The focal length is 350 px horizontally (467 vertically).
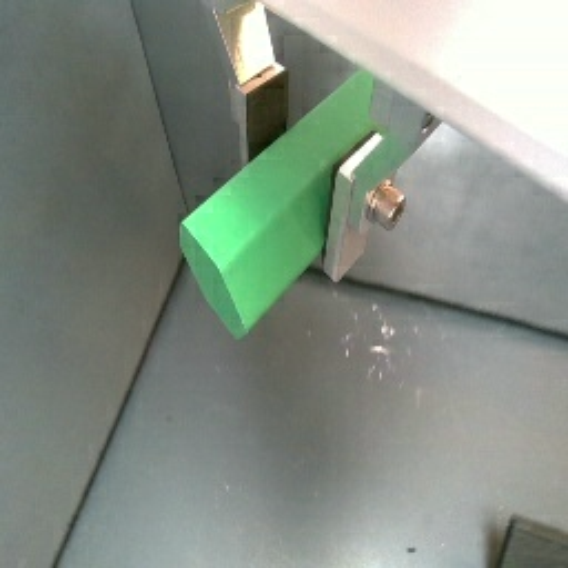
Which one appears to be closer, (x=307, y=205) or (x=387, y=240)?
(x=307, y=205)

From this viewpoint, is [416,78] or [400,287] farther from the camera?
[400,287]

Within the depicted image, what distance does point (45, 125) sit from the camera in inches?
9.24

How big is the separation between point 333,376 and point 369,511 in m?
0.072

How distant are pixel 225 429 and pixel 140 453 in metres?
0.059

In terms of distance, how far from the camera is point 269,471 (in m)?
0.232

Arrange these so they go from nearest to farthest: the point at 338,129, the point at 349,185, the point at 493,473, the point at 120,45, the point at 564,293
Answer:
1. the point at 349,185
2. the point at 338,129
3. the point at 493,473
4. the point at 564,293
5. the point at 120,45

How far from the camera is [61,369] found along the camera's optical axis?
22.1 centimetres

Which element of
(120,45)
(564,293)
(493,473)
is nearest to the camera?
(493,473)

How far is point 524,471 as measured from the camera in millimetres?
228

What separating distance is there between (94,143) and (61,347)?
11.6cm

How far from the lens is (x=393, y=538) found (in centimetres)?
21.3

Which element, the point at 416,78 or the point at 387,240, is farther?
the point at 387,240

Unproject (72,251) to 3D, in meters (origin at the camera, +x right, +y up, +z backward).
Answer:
(-0.140, 0.018, -0.236)

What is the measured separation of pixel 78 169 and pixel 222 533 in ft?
0.693

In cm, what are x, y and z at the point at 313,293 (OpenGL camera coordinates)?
(3.1, -0.5, -29.4)

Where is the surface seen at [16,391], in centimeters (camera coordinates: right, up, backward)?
(-15.4, -4.7, -20.3)

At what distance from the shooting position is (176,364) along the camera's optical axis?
0.267 metres

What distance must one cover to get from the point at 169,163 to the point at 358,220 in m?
0.229

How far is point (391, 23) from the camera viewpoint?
0.223 feet

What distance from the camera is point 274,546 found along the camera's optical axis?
21.2 cm

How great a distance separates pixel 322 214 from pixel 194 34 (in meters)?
0.224

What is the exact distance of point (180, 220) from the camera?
12.10 inches
